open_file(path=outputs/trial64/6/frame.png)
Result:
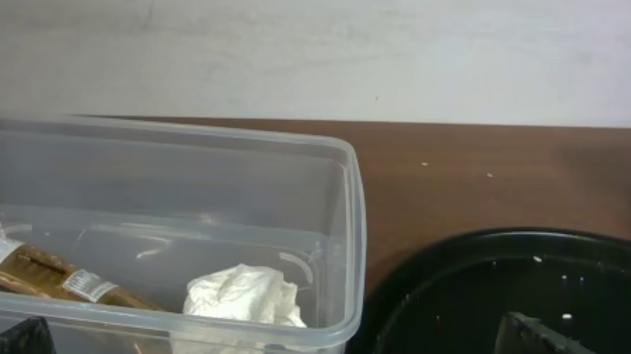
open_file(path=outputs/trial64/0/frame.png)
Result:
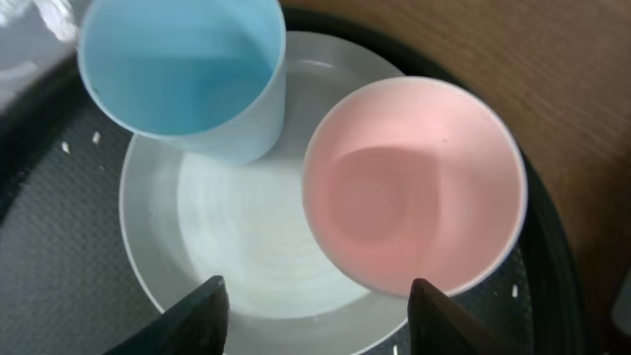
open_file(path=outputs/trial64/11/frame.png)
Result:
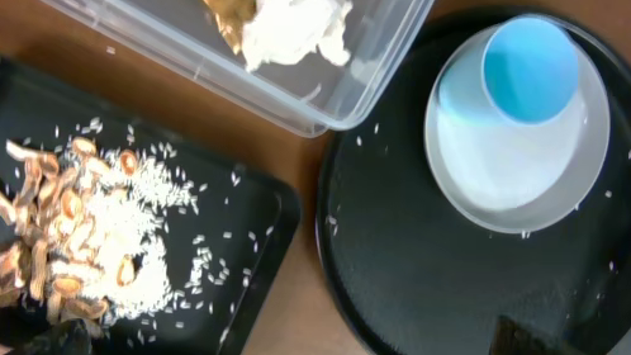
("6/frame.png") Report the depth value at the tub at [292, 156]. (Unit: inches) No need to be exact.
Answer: That's 13 in.
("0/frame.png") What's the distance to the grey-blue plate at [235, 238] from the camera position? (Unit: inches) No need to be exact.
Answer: Approximately 8 in.
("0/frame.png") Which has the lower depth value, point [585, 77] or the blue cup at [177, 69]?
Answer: The blue cup at [177, 69] is in front.
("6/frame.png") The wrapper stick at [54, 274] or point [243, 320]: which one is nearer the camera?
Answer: Point [243, 320] is closer to the camera.
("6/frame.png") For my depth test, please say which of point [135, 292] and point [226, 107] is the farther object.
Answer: My answer is point [226, 107].
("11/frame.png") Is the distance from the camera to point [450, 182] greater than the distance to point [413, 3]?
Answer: yes
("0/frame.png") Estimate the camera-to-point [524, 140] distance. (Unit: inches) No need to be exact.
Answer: Its depth is about 8 in.
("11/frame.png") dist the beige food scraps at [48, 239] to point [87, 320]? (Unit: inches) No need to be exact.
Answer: Roughly 3 in in a straight line.
